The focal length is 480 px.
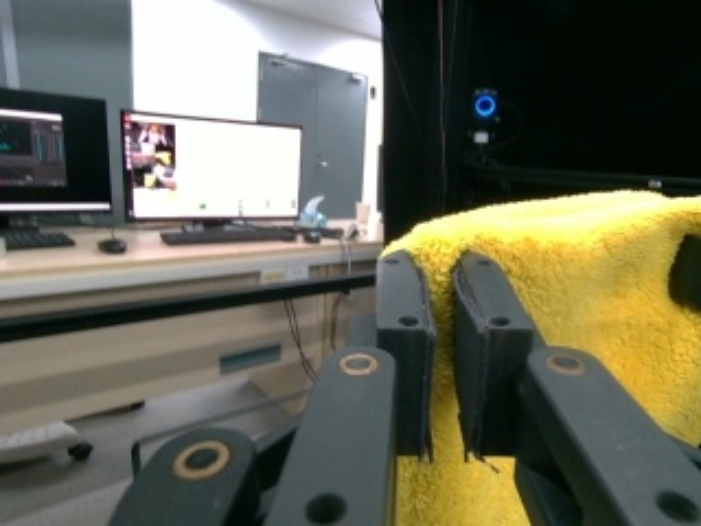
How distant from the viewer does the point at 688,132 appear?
101.4cm

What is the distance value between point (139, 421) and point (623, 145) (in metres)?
1.892

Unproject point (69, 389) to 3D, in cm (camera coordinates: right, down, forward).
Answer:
(-74.0, 33.3, 130.5)

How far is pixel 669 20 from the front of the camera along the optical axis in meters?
1.011

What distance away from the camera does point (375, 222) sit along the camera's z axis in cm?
215.6

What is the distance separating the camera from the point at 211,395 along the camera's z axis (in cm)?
210.0

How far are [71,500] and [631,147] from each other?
72.66 inches

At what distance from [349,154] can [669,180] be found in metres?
4.673

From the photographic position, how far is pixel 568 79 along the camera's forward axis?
122.6 cm

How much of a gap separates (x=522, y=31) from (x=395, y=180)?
1.813 feet

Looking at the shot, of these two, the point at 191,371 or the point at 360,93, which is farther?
the point at 360,93

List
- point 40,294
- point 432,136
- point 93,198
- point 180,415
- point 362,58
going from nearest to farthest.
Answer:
1. point 40,294
2. point 432,136
3. point 93,198
4. point 180,415
5. point 362,58

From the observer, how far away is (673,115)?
103.6 centimetres

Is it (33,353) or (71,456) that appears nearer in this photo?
(33,353)

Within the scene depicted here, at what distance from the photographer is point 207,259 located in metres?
1.422

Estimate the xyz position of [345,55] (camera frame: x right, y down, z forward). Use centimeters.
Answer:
(-5.3, -226.0, 519.9)

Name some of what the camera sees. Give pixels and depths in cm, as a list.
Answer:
- wooden desk (86, 272): 122.7 cm

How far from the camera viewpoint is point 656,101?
1060mm
